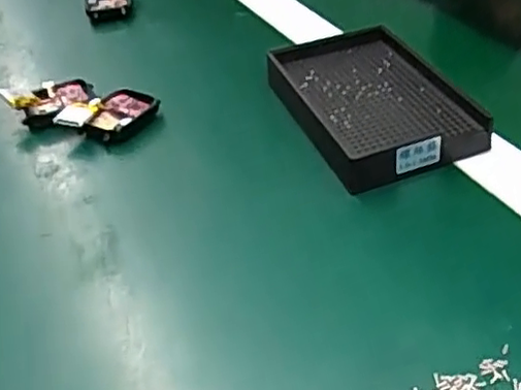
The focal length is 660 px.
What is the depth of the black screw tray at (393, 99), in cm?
41.8
